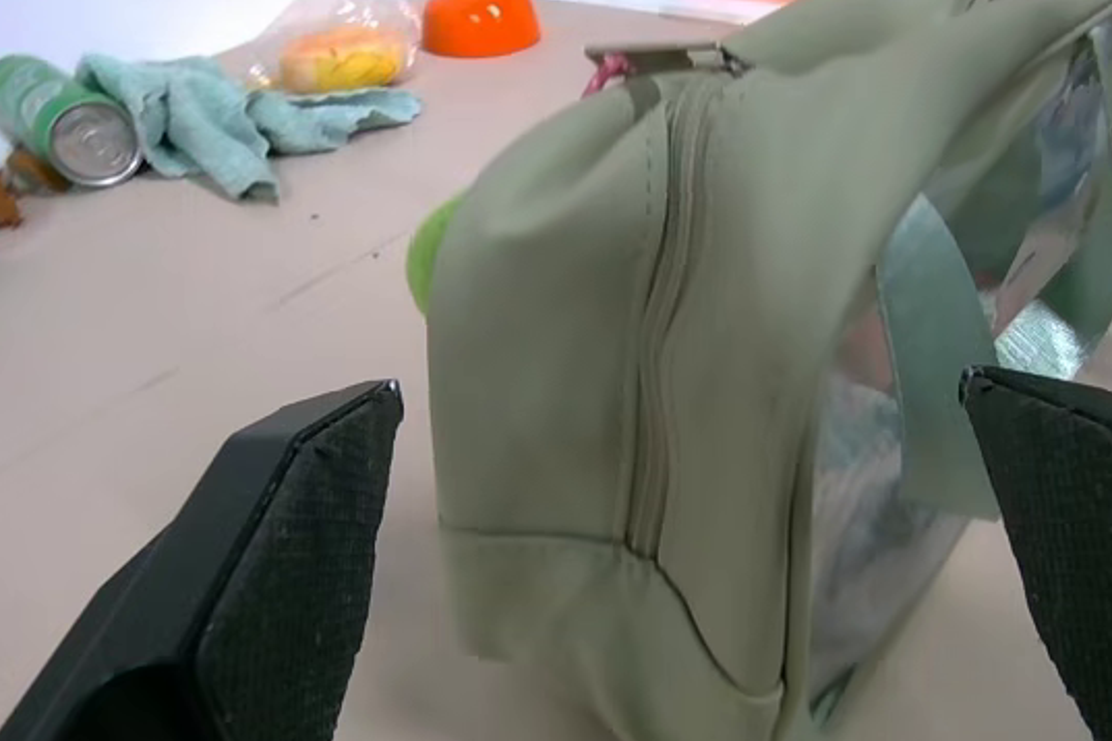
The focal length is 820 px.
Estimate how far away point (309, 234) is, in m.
0.436
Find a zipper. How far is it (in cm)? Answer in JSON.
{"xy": [686, 201], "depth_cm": 13.3}
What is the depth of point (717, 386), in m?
0.130
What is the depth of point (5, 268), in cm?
41.7
